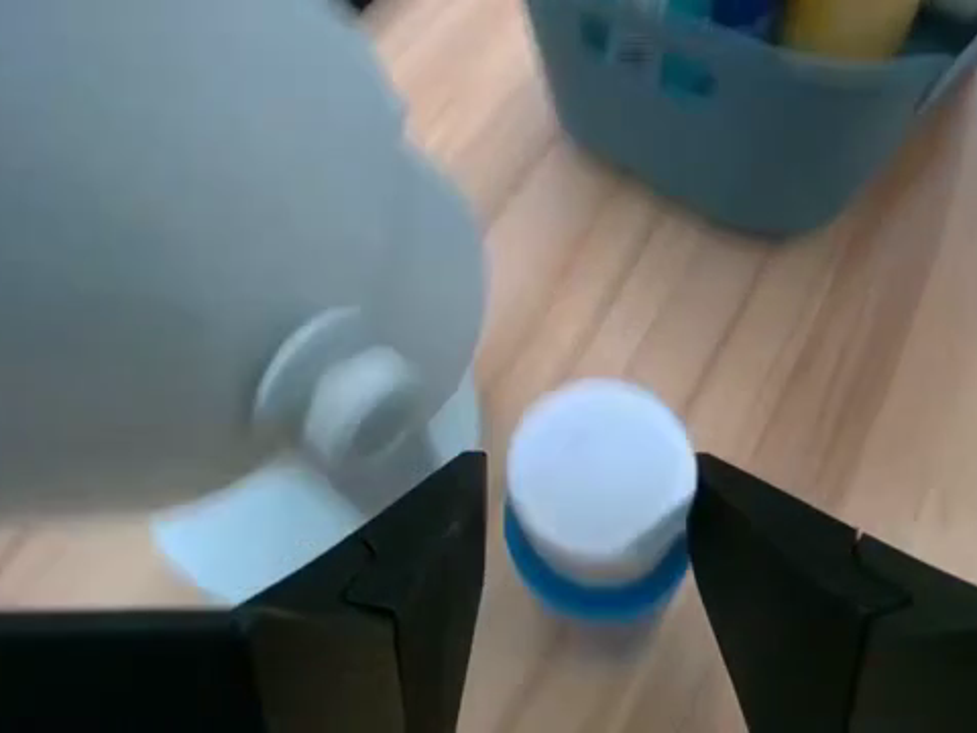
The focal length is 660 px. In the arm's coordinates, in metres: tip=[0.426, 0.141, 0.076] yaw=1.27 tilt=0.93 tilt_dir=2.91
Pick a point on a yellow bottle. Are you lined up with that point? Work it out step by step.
Yellow bottle: at (845, 29)
Where the gripper would land if it went straight down: (589, 487)
Error right in the image ≈ 0.102 m
Error up in the image ≈ 0.193 m
Image right, in the arm's axes = (cos(yaw), sin(yaw)) = (cos(1.27), sin(1.27)) = (0.296, 0.955)
Image up, in the arm's axes = (-sin(yaw), cos(yaw)) = (-0.955, 0.296)
Move = error right * image right + error up * image up = 0.102 * (0.296, 0.955) + 0.193 * (-0.955, 0.296) = (-0.154, 0.155) m
New position = tip + move = (0.426, 0.141) + (-0.154, 0.155) = (0.272, 0.296) m
Length of the move = sqrt((-0.154)^2 + 0.155^2) = 0.218 m
Lined up (within 0.02 m)? 0.218 >= 0.02, so no
